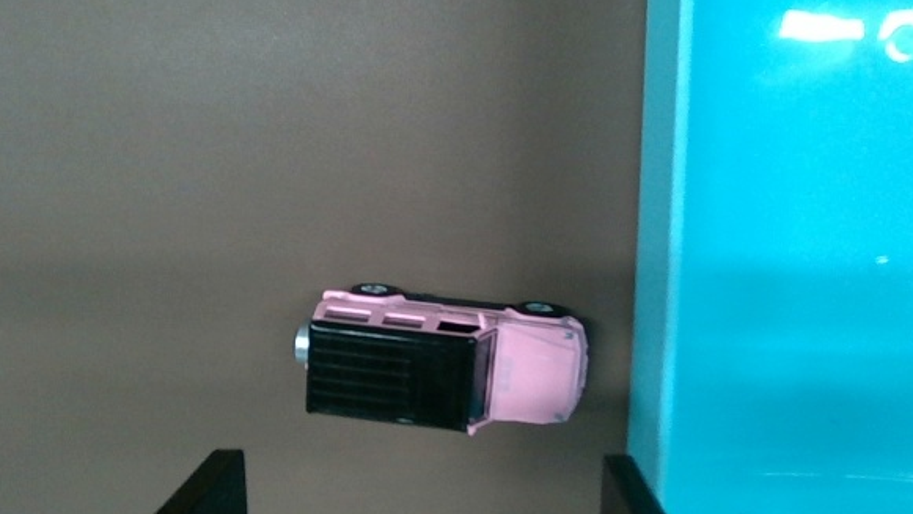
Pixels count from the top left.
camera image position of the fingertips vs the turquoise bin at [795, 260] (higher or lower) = lower
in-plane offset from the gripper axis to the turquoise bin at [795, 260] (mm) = 165 to the right, 38 up
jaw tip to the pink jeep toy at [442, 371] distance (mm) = 90
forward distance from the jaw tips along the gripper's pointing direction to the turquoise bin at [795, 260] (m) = 0.122
